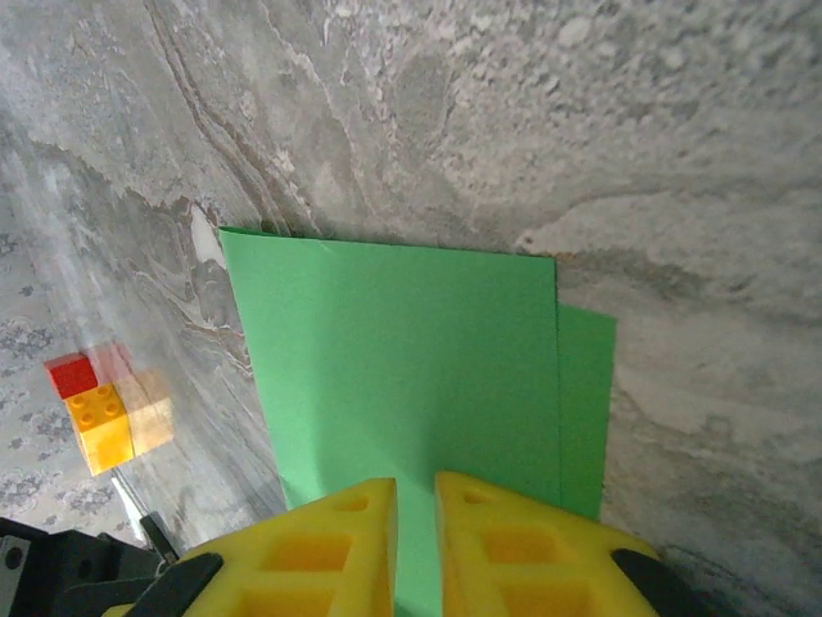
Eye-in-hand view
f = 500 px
**vertical gripper-frame offset to the paper at (411, 359)?**
1.1 inches up

**Please report the distance between the lens and the paper at (411, 359).**
3.4 inches

